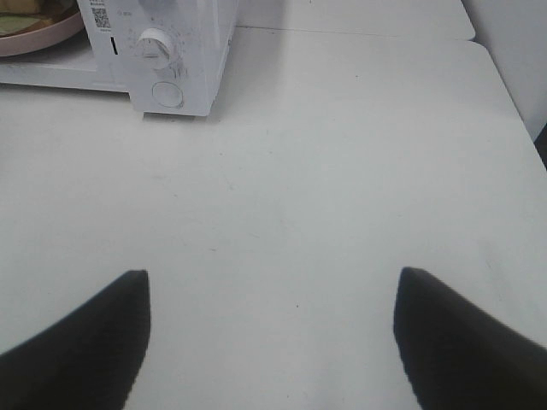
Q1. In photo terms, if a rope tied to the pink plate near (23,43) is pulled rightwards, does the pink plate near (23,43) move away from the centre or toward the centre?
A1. toward the centre

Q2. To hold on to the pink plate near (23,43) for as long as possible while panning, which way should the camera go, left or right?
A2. left

